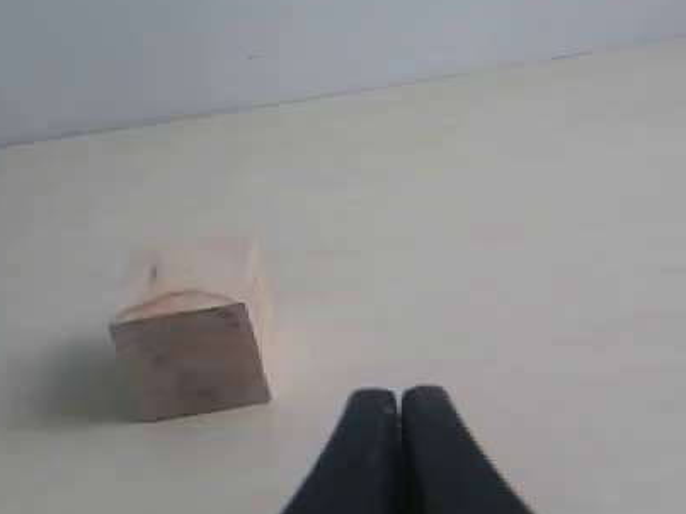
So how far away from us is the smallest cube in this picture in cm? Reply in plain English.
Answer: Measured from the camera, the smallest cube is 36 cm away.
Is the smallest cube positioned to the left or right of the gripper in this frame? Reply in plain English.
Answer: From the hand's current position, the smallest cube is to the left.
